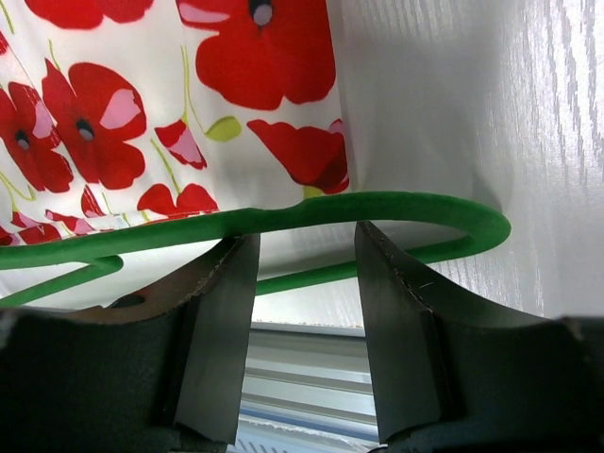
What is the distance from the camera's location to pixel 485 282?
0.148 metres

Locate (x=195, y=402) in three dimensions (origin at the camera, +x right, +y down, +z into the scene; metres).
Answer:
(-0.024, 0.038, 0.084)

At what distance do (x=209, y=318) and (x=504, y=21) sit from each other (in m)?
0.119

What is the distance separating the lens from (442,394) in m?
0.066

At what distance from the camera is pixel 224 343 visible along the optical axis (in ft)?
0.342

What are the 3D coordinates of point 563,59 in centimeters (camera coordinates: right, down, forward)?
(7.8, -5.1, 10.8)

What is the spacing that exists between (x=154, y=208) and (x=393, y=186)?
0.368ft

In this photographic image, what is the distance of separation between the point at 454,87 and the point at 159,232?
115 millimetres

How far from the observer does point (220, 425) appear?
10.4 centimetres

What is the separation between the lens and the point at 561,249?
0.134m

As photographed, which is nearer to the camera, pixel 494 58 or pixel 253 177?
pixel 494 58

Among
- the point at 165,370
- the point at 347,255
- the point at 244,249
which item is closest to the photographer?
the point at 165,370

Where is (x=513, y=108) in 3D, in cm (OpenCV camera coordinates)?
(6.8, -4.0, 11.9)

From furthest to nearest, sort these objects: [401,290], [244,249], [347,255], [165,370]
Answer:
1. [347,255]
2. [244,249]
3. [401,290]
4. [165,370]

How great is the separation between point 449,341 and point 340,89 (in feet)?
0.335

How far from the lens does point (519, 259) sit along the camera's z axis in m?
0.140

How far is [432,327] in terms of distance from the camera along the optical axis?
70 millimetres

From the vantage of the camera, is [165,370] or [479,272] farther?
[479,272]

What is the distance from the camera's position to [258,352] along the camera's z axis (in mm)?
214

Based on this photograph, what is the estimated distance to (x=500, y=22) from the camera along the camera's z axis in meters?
0.110

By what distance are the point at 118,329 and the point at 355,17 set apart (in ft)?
0.387

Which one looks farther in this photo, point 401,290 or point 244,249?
point 244,249

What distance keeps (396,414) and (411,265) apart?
0.039 meters
